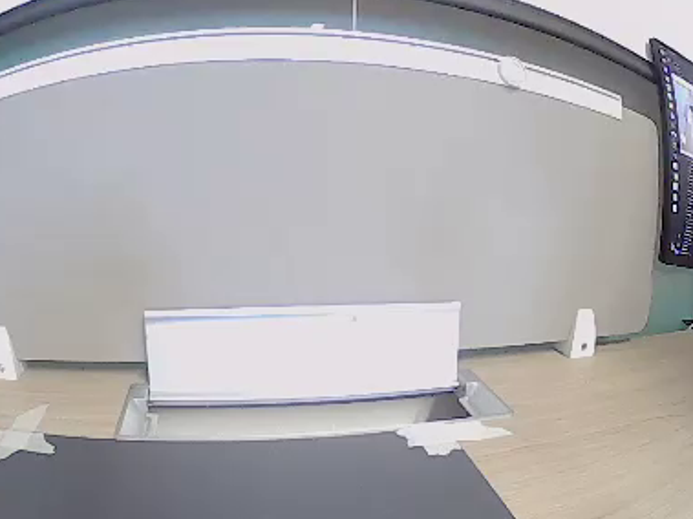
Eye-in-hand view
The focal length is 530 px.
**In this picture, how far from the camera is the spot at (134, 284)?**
Around 454 millimetres

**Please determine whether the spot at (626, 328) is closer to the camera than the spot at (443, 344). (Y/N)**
N

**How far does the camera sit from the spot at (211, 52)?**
Around 421 millimetres

